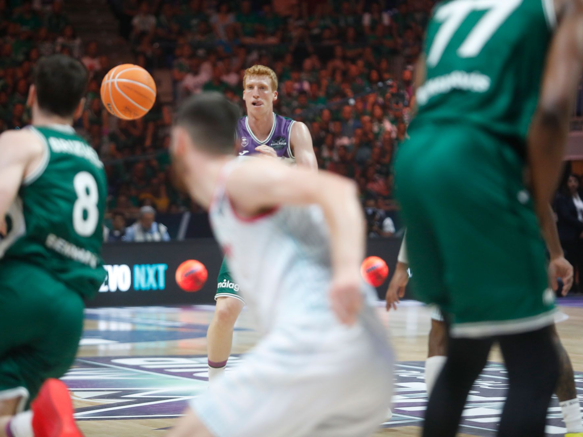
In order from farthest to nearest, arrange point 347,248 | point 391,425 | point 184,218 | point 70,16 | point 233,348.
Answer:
point 70,16 → point 184,218 → point 233,348 → point 391,425 → point 347,248

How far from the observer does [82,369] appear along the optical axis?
46.5 ft

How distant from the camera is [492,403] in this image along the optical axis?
10.8 metres

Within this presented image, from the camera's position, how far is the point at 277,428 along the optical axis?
458 cm

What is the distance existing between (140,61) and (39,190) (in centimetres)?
2818

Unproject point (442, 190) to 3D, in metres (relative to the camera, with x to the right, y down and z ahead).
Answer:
(0.41, -0.07, 4.72)

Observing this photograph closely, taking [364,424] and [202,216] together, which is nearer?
[364,424]

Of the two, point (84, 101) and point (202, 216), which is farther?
point (202, 216)

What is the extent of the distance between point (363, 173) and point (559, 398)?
71.5ft

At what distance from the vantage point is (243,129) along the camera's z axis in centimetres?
1211

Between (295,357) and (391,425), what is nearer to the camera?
(295,357)

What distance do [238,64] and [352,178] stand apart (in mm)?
5765

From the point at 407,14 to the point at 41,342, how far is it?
32.8 metres

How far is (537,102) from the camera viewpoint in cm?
487

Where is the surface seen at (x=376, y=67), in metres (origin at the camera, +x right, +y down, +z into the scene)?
(1.78, -3.16, 36.35)

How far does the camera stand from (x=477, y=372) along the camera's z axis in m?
5.22

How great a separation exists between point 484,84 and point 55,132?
2055 mm

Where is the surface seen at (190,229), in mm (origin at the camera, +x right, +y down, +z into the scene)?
(-1571, 168, 27058)

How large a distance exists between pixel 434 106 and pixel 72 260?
179 cm

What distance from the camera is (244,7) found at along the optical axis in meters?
37.7

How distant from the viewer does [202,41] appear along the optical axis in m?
35.7

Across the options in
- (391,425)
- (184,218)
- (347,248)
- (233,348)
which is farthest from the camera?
(184,218)

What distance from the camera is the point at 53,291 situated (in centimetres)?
609
